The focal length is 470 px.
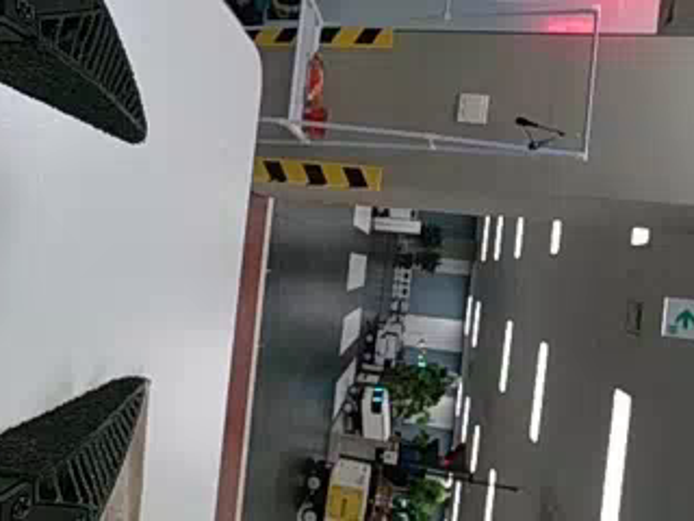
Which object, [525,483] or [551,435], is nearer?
[551,435]

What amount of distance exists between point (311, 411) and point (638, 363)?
316.6 cm

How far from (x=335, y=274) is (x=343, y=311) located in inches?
41.18

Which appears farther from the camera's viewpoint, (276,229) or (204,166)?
(276,229)

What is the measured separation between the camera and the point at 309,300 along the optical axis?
15.007 feet

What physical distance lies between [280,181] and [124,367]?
1939 millimetres

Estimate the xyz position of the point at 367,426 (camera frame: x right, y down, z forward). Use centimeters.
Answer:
(30.6, 250.9, 711.1)

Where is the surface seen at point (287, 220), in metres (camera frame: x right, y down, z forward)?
(-0.452, -0.303, 3.539)

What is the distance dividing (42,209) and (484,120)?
6.616ft

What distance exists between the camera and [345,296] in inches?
266.79

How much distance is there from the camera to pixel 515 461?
711.7cm

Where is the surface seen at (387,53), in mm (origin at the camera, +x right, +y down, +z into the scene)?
(180, -939, 2125)

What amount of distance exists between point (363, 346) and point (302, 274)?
215.41 inches

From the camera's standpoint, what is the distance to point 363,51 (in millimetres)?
2144

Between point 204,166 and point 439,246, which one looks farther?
point 439,246

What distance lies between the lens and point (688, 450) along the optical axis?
289.5 centimetres

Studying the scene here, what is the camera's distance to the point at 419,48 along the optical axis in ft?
6.895

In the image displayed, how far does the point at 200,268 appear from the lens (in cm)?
46.1

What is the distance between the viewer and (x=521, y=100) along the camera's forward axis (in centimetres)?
201.4

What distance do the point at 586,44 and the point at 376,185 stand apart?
105.2 cm

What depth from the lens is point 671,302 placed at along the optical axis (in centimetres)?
277.0

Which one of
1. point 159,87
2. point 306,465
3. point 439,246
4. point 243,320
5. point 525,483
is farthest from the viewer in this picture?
point 439,246

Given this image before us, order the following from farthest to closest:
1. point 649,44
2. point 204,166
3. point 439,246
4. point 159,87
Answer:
point 439,246, point 649,44, point 204,166, point 159,87
